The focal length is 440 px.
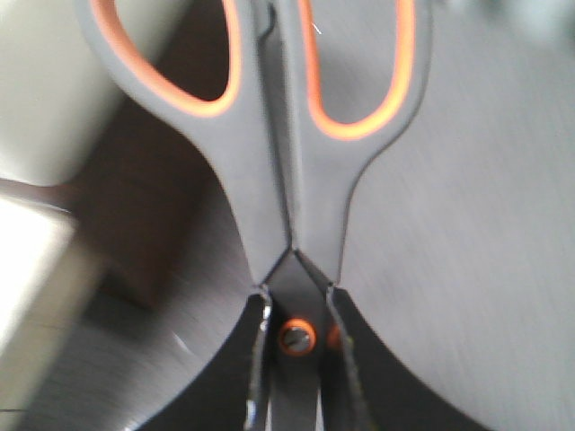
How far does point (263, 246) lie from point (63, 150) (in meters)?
0.136

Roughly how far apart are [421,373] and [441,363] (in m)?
0.020

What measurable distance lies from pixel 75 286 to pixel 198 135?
0.202 metres

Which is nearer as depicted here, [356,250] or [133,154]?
[133,154]

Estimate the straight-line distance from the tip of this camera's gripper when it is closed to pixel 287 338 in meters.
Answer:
0.014

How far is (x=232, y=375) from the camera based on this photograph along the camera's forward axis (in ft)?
0.252

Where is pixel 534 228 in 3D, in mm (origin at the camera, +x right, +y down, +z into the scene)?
(242, 22, 441)

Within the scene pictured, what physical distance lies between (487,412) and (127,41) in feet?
1.265

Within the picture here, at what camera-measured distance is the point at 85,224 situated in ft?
0.737

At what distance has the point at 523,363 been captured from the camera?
38.0 centimetres

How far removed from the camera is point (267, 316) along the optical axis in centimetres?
9.9

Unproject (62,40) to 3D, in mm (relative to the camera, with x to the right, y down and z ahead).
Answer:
(-97, -70, 189)

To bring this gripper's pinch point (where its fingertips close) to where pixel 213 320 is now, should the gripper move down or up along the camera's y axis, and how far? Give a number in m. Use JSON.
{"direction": "down", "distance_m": 0.067}

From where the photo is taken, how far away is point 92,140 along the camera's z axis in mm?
209

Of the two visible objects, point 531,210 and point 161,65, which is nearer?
point 161,65

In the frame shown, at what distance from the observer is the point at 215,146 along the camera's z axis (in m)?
0.102

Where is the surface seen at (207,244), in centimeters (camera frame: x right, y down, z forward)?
(-7.7, 3.6, 41.0)

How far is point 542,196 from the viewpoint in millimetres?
459

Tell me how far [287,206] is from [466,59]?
0.510 meters

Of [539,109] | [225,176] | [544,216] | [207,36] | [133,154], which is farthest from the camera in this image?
[539,109]

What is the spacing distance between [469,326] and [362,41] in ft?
1.153

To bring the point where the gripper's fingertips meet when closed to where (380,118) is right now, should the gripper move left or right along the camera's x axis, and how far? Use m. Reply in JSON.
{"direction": "right", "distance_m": 0.019}

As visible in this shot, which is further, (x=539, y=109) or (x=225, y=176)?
(x=539, y=109)

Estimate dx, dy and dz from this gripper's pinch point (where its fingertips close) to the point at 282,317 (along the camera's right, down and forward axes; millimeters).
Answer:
(-3, -5, -12)

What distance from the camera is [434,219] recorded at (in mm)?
439

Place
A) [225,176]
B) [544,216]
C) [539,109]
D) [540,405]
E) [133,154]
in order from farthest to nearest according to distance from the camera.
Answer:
[539,109] > [544,216] > [540,405] > [133,154] > [225,176]

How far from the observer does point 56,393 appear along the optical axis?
0.348 meters
